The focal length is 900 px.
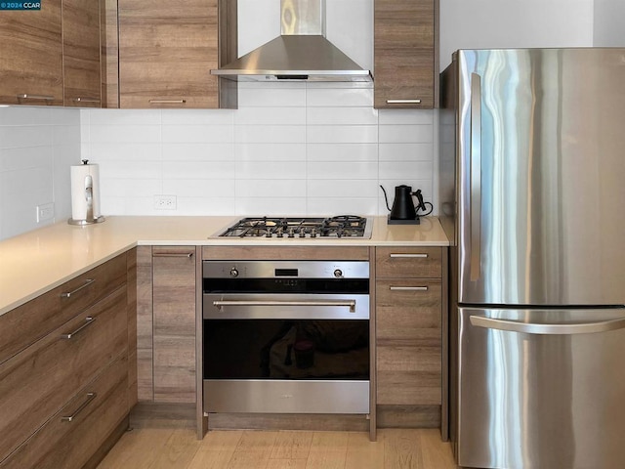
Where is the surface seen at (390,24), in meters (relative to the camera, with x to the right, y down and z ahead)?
(0.36, -0.96, 4.15)

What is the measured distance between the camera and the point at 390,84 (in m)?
4.18

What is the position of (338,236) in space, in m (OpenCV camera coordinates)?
(0.11, 0.01, 3.92)

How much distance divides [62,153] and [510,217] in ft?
7.23

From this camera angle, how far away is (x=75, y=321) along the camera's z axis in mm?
3174

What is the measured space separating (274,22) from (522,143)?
1618 mm

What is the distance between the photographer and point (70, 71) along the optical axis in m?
3.76

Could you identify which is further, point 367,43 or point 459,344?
point 367,43

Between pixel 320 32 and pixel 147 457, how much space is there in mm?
2075

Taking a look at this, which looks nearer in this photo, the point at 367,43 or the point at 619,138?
the point at 619,138

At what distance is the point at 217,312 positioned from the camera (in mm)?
3928

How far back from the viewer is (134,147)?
4.64 metres

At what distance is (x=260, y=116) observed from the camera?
15.0ft

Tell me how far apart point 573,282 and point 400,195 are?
3.54 ft

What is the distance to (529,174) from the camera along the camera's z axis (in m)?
3.47

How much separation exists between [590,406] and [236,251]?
1.58 m

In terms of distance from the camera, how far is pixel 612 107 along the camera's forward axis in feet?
11.2

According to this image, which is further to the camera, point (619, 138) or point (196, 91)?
point (196, 91)

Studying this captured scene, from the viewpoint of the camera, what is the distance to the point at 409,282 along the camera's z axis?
3891 millimetres

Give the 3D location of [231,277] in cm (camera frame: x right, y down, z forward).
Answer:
(-35, 19, 390)

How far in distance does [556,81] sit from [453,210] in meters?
0.63
